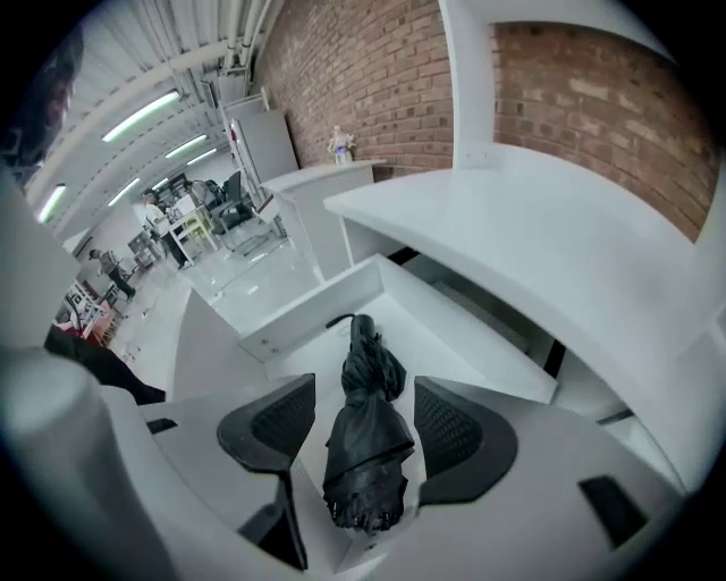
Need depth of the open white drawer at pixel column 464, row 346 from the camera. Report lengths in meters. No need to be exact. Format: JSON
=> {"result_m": 0.23}
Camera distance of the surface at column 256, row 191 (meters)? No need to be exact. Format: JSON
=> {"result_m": 1.55}
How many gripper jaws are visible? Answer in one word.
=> Two
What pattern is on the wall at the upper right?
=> The wall has a reddish-brown brick pattern with visible mortar lines.
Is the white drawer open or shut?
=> Open
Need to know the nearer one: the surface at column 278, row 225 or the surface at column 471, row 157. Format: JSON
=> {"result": "surface at column 471, row 157"}
